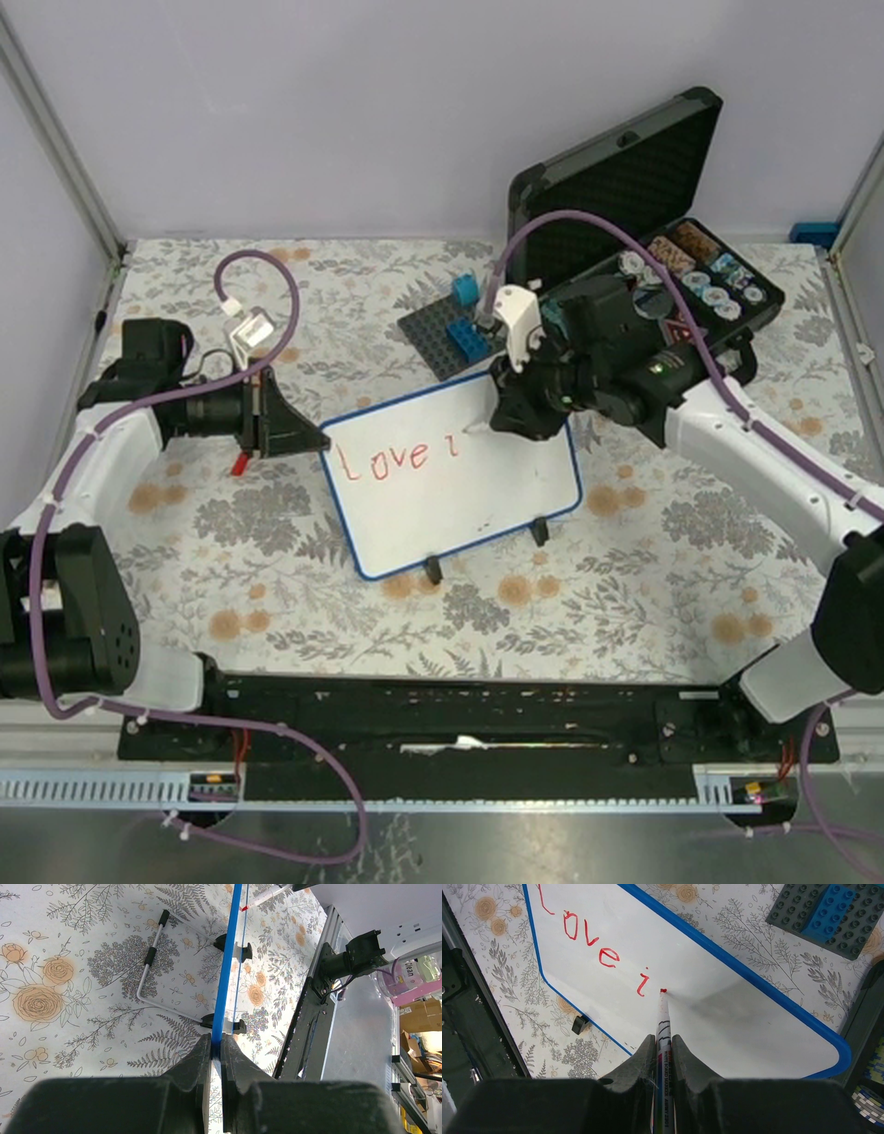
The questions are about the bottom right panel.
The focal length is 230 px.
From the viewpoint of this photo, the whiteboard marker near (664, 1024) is 152mm away.
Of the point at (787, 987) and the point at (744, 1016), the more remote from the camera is the point at (787, 987).
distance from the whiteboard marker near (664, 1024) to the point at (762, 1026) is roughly 68mm
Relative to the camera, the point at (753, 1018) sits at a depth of 156mm.
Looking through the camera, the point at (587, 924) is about 197mm away.
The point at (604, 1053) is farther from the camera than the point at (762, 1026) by 183mm.
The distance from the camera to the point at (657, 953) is 171mm.
